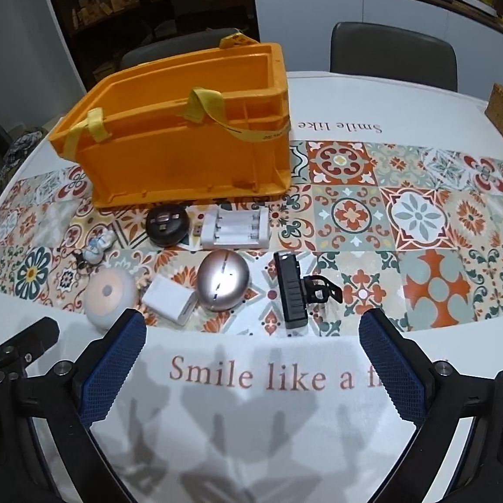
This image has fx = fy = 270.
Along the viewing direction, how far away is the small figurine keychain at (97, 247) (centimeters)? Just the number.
29.9

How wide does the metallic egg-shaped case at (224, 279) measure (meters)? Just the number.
0.051

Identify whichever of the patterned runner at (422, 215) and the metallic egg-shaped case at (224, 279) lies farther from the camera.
patterned runner

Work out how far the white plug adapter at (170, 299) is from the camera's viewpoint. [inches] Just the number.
9.7

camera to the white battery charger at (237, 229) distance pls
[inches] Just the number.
12.1

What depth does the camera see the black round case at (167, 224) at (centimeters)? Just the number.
29.8

